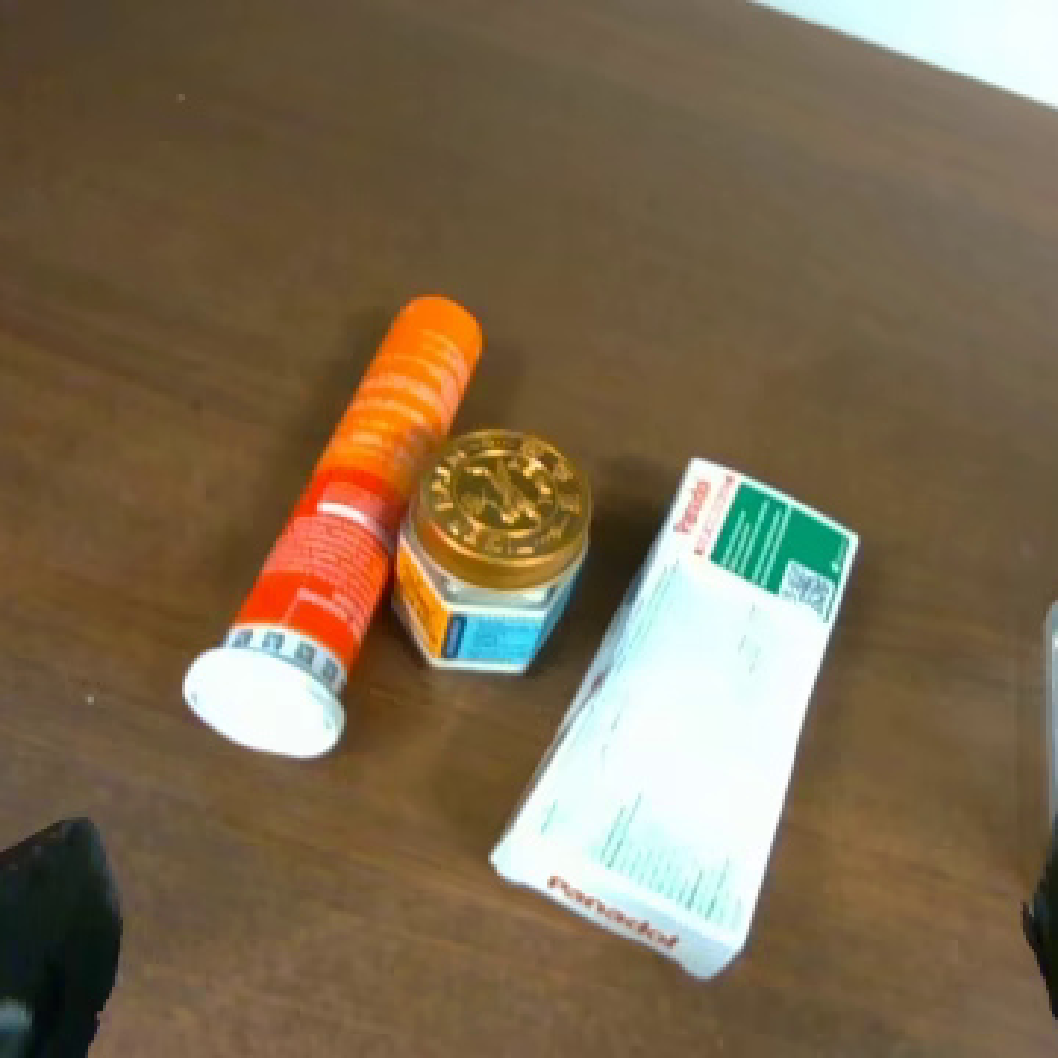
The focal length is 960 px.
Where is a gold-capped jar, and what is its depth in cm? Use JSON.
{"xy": [495, 542], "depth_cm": 20.4}
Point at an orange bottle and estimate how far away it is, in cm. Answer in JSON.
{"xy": [265, 680], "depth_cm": 19.7}
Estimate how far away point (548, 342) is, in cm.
32.4
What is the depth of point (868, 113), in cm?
48.8
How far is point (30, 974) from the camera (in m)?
0.081
